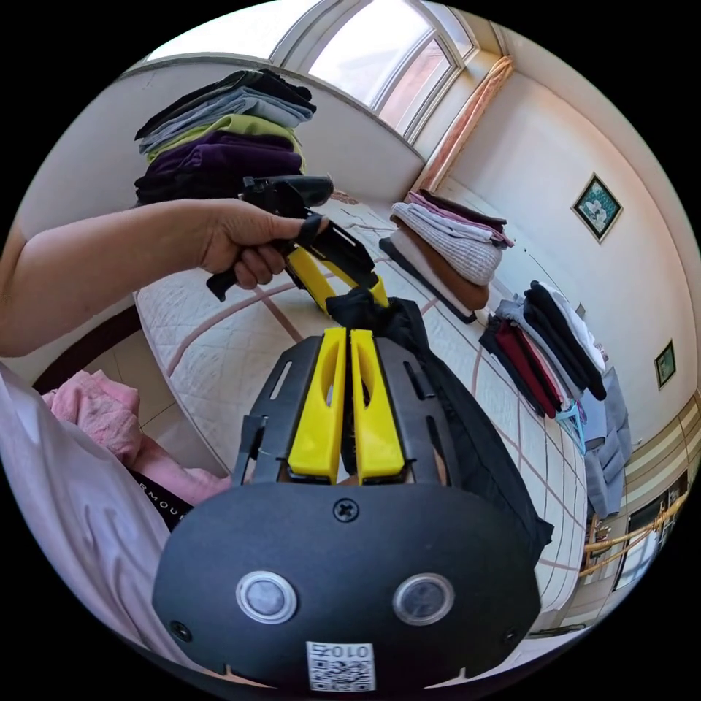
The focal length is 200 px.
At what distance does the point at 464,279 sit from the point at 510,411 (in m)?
0.379

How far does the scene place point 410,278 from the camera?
0.565 metres

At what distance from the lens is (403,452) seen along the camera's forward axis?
65 millimetres

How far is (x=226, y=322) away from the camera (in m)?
0.254

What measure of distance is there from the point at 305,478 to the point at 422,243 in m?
0.617

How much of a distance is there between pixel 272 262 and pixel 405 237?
1.603 feet

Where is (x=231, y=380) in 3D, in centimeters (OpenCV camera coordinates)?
(-14.2, 2.5, 21.9)

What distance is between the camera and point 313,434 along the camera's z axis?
0.070 m

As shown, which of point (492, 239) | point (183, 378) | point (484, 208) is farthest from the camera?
point (484, 208)

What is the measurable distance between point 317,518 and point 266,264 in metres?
0.215

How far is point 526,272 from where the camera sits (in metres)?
1.421

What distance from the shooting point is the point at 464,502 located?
45 mm

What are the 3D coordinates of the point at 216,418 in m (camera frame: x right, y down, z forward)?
(-0.148, 0.065, 0.191)

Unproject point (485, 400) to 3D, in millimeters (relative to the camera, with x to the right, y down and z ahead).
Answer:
(303, 92, 392)

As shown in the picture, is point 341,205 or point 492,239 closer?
point 492,239

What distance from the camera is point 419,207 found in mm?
461

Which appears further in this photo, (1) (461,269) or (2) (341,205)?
(2) (341,205)

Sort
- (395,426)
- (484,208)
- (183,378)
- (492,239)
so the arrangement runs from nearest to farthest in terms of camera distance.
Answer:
(395,426), (183,378), (492,239), (484,208)

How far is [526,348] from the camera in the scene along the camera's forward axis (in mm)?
455

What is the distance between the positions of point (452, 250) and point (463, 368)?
316 millimetres

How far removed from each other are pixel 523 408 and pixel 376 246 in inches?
26.90

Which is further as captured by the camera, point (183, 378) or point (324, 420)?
point (183, 378)

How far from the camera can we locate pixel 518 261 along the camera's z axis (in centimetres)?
142.6
